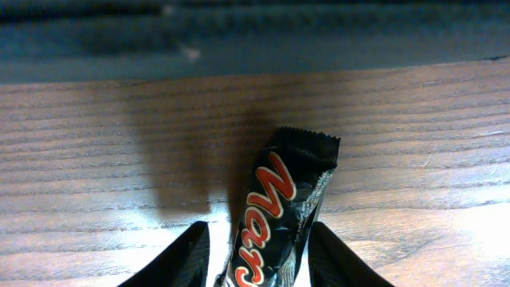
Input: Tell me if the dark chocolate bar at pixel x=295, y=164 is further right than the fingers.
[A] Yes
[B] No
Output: A
